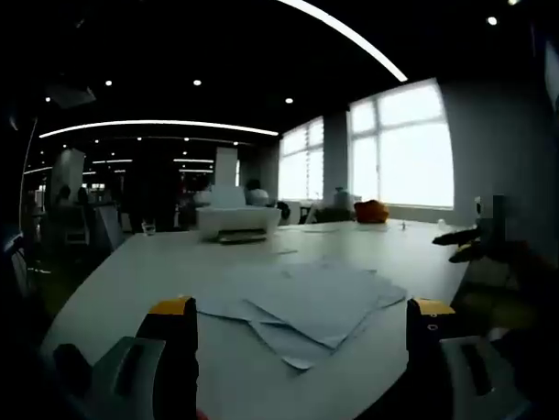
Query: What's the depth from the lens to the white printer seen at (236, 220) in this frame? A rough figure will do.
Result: About 0.94 m.
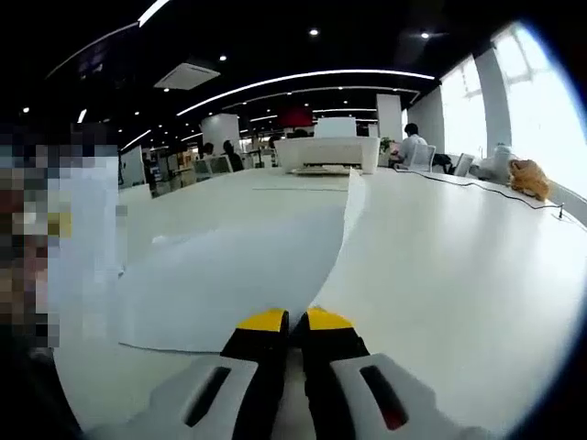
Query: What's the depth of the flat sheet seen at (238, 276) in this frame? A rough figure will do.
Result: About 0.16 m.
